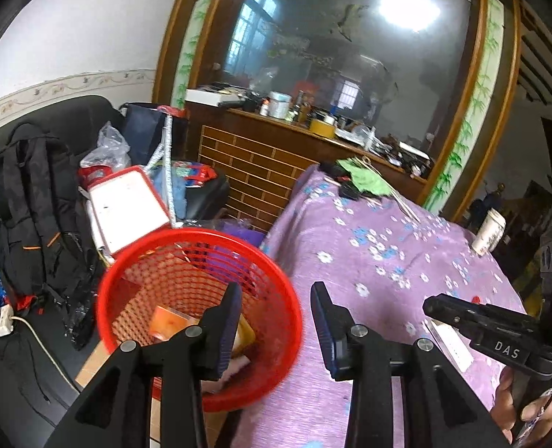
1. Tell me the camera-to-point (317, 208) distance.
About 48.6 centimetres.
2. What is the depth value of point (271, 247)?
Roughly 59.2 centimetres.
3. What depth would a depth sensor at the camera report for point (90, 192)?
That's 56.0 centimetres.
